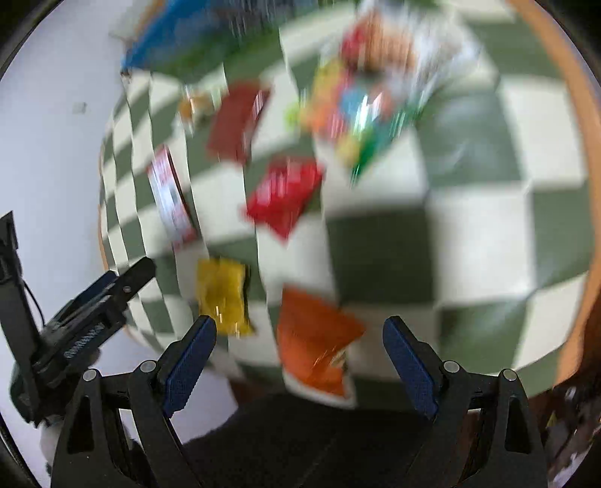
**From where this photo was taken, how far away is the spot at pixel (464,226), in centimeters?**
Approximately 12.2 cm.

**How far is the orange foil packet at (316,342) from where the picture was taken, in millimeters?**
176 mm, roughly.

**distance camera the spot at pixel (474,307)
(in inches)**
The spot at pixel (474,307) sits about 5.1 in away.

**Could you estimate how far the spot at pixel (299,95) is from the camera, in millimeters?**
Looks like 156 mm.

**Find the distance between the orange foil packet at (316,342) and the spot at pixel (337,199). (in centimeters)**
approx 11.1 cm

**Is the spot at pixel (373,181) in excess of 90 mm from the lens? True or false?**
True

